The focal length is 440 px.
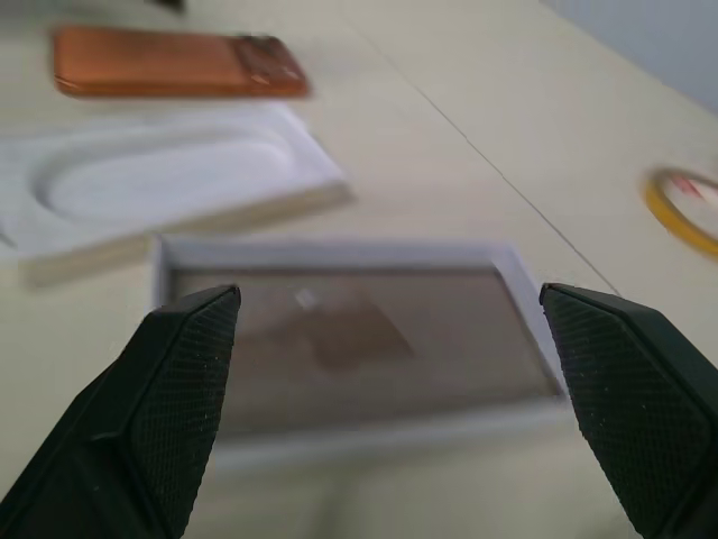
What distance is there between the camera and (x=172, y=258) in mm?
202

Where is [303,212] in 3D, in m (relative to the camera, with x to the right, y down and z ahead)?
(-0.027, -0.031, 0.245)

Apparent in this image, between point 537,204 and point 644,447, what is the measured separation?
0.26 m

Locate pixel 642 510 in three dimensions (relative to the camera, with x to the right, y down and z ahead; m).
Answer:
(0.045, 0.037, 0.068)

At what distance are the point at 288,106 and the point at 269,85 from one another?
0.063 feet

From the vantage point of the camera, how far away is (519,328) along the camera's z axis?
0.735ft

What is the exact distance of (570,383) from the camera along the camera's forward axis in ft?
0.29

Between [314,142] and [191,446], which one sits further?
[314,142]

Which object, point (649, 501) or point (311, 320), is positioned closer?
point (649, 501)

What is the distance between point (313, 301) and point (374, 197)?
0.09m

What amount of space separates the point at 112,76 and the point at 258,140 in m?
0.10

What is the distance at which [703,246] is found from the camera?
315 mm

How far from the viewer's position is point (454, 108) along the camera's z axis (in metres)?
0.38

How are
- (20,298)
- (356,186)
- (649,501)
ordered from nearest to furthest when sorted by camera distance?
(649,501) → (20,298) → (356,186)

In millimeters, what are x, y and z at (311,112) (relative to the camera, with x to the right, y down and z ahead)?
(-30, -112, 318)

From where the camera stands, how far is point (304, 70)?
0.36m

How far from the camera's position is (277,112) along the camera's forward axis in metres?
0.31

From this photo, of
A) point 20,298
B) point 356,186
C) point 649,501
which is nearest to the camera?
point 649,501

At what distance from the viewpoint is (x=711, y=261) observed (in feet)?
1.01

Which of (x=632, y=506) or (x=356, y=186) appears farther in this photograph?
(x=356, y=186)

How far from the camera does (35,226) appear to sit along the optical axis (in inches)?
7.71

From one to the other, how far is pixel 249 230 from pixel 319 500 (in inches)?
5.29
